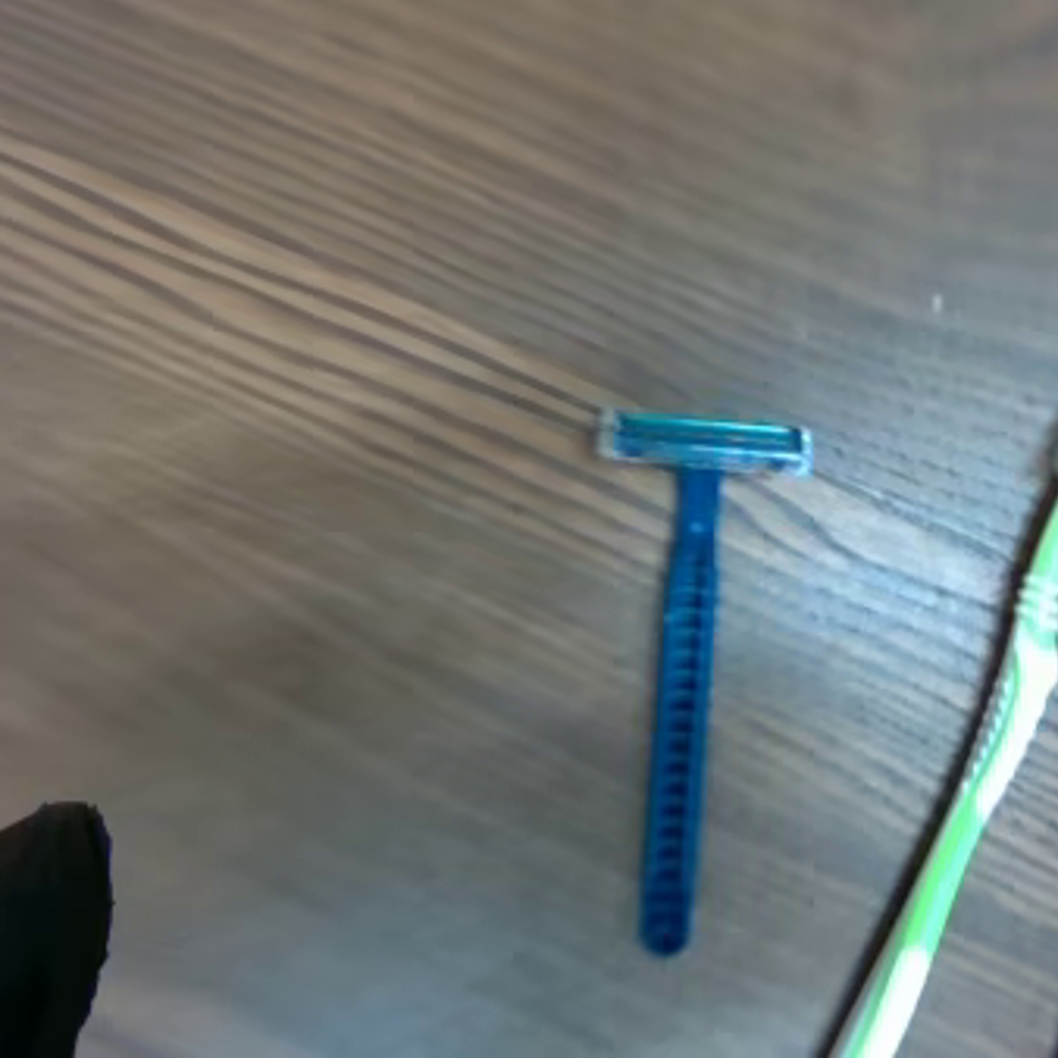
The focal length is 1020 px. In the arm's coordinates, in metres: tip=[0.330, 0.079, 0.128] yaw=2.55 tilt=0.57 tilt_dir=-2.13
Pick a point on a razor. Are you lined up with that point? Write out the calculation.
Razor: pixel (708, 449)
Going straight down, the gripper lands at: (627, 718)
Offset right in the picture ≈ 0.018 m
Offset up in the picture ≈ 0.059 m
Picture right, in the arm's axes = (cos(yaw), sin(yaw)) = (cos(2.55), sin(2.55)) = (-0.830, 0.558)
Picture up, in the arm's axes = (-sin(yaw), cos(yaw)) = (-0.558, -0.830)
Move = offset right × picture right + offset up × picture up = 0.018 × (-0.830, 0.558) + 0.059 × (-0.558, -0.830) = (-0.048, -0.039) m
Target = tip + move = (0.330, 0.079) + (-0.048, -0.039) = (0.282, 0.040) m
Distance to move = √((-0.048)² + (-0.039)²) = 0.062 m
Lined up (within 0.02 m)? 0.062 ≥ 0.02, so no
